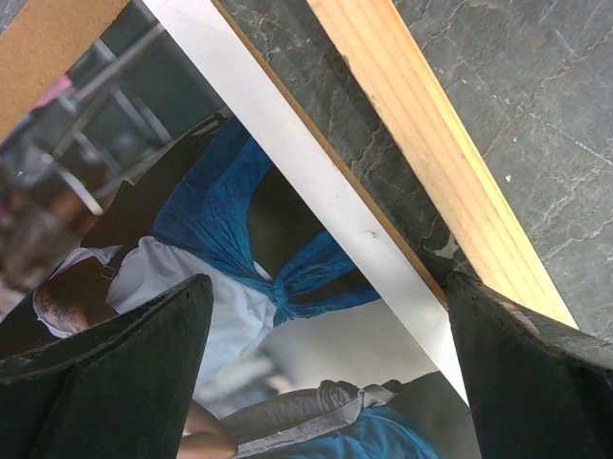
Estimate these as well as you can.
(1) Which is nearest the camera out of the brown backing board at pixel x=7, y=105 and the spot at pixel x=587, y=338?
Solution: The spot at pixel x=587, y=338.
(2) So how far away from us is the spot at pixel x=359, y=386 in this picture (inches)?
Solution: Roughly 6.3 inches.
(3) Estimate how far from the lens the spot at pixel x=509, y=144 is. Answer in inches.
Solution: Roughly 4.9 inches.
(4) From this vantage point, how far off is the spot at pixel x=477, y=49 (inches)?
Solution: Roughly 4.6 inches.
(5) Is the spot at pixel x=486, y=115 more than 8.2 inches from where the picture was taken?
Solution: Nope.
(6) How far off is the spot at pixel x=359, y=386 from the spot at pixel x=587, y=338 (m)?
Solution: Roughly 0.093 metres.
